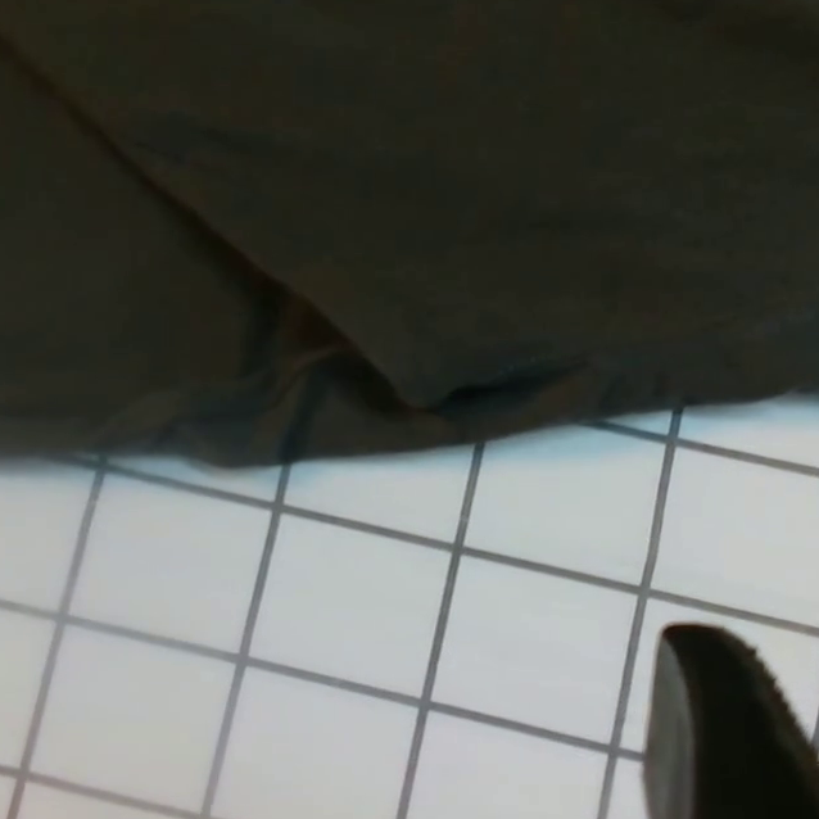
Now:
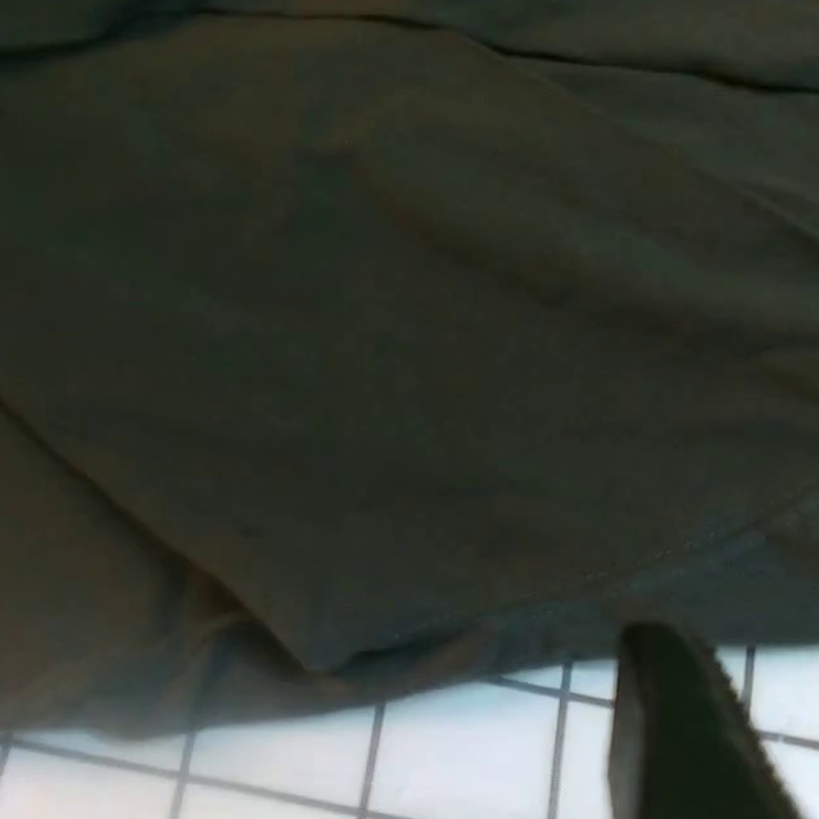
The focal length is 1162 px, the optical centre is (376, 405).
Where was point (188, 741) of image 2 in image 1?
[283, 473]
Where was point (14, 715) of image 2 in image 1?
[107, 439]
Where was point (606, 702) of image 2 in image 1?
[717, 449]
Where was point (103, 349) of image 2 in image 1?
[191, 66]
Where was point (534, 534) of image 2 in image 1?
[650, 274]
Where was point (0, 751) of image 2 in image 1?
[95, 476]
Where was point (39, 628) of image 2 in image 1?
[130, 356]
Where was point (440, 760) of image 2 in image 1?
[540, 500]
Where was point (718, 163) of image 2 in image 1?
out of view
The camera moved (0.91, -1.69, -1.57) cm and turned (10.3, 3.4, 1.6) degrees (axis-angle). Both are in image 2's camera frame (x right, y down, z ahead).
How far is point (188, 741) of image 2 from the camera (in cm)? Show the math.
Same point in image 1: (283, 473)
Lens distortion: small
Corrected for the turn = (283, 473) rotated by (-10.3, -3.4, -1.6) degrees = (214, 692)
Parallax in y = 692 - 741 = -49 px
Pixels from centre = 692 - 405 = 287 px
Depth = (focal length · move down - pixels from centre · move ahead) / parallax = (1162 · (-1.69) - 287 · (-1.57)) / (-49) = (-1963.78 - (-450.59)) / (-49) = -1513.19 / (-49) = 30.9 cm
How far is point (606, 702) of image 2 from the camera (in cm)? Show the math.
Same point in image 1: (717, 449)
Lens distortion: small
Corrected for the turn = (717, 449) rotated by (-10.3, -3.4, -1.6) degrees = (654, 651)
Parallax in y = 651 - 702 = -51 px
Pixels from centre = 651 - 405 = 246 px
Depth = (focal length · move down - pixels from centre · move ahead) / parallax = (1162 · (-1.69) - 246 · (-1.57)) / (-51) = (-1963.78 - (-386.22)) / (-51) = -1577.56 / (-51) = 30.9 cm
